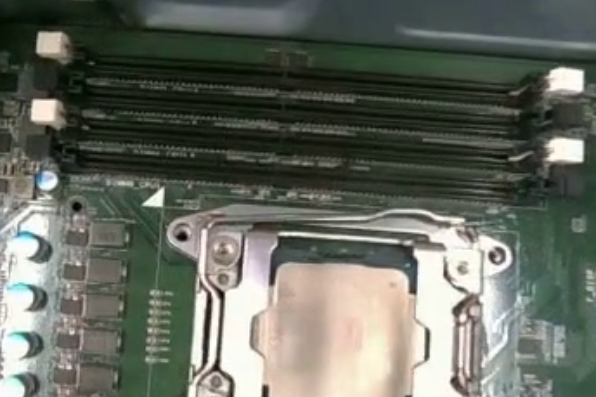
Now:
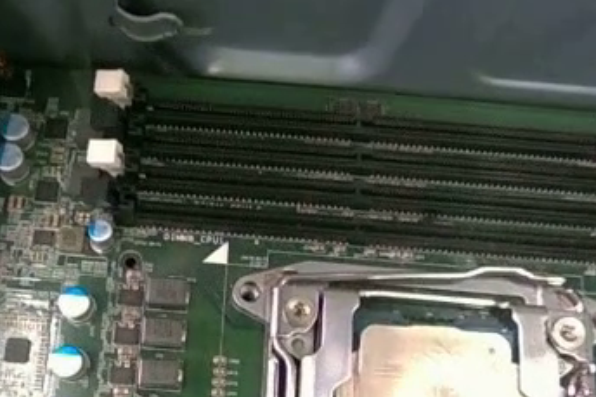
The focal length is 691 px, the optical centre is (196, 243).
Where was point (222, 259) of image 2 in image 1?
[158, 202]
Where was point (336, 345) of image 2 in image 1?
[255, 280]
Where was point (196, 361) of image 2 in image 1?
[135, 293]
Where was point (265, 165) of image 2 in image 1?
[199, 115]
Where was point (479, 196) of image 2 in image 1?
[394, 142]
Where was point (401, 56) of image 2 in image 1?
[323, 11]
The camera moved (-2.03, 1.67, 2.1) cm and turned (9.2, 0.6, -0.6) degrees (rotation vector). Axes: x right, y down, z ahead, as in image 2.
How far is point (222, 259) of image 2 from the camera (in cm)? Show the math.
Same point in image 1: (158, 202)
Lens distortion: small
With the camera's turn undone = (158, 202) rotated by (-9.2, -0.6, 0.6) degrees = (150, 313)
Disparity in x = 150 − 222 = -72 px
Pixels from centre = 150 − 196 = -46 px
Depth = (focal length × move right − pixels from centre × move ahead) / disparity = (691 × (-2.03) − (-46) × 2.1) / (-72) = (-1402.73 − (-96.6)) / (-72) = -1306.13 / (-72) = 18.1 cm
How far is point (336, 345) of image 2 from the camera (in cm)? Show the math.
Same point in image 1: (255, 280)
Lens distortion: small
With the camera's turn undone = (255, 280) rotated by (-9.2, -0.6, 0.6) degrees = (248, 394)
Disparity in x = 248 − 336 = -88 px
Pixels from centre = 248 − 196 = 52 px
Depth = (focal length × move right − pixels from centre × move ahead) / disparity = (691 × (-2.03) − 52 × 2.1) / (-88) = (-1402.73 − 109.2) / (-88) = -1511.93 / (-88) = 17.2 cm
